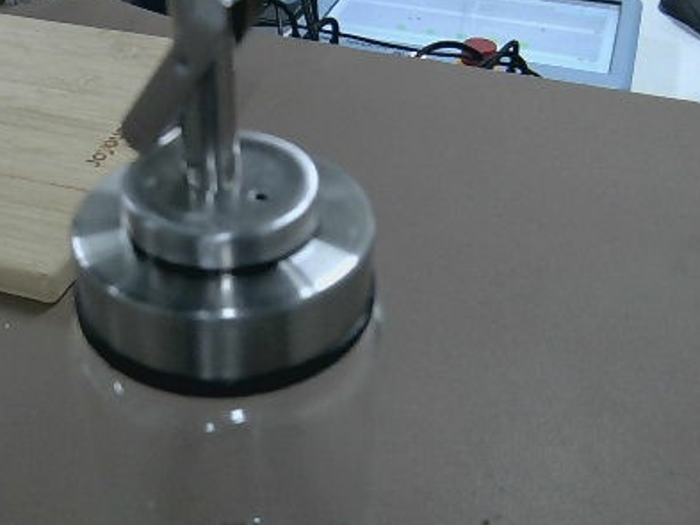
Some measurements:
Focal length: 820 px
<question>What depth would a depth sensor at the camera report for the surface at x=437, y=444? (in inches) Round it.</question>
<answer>around 12 inches</answer>
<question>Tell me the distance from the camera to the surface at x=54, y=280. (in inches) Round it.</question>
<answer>around 14 inches</answer>
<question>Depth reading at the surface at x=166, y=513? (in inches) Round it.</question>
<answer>around 6 inches</answer>
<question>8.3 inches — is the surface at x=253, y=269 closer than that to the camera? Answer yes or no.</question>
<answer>yes</answer>
